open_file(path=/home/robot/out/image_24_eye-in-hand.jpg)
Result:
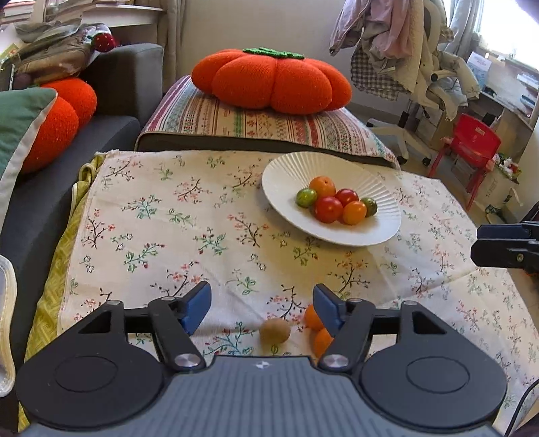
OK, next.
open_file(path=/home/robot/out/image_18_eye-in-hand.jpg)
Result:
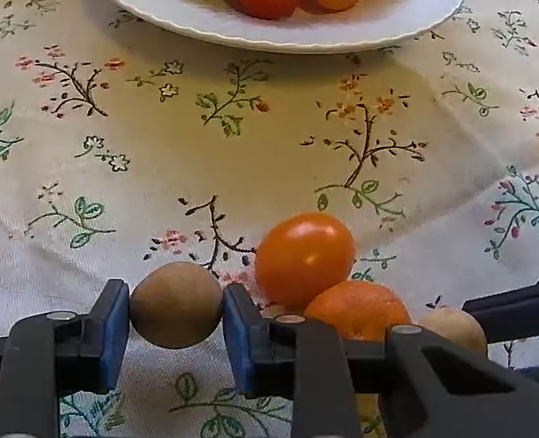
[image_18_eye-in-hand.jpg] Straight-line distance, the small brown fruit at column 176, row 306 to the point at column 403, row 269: 9.4 centimetres.
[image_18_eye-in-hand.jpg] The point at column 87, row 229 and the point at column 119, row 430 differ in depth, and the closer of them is the point at column 119, row 430.
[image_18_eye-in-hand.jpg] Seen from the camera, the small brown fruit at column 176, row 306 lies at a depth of 14.5 centimetres.
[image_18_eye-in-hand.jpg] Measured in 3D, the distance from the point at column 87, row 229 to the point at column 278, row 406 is 9.6 centimetres.
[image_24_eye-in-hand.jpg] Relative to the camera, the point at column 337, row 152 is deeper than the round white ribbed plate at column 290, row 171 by 9.2 centimetres.
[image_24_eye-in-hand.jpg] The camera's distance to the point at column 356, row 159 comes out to 49.0 centimetres.
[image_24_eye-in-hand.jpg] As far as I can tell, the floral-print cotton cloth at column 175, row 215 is 31.8 centimetres from the camera.
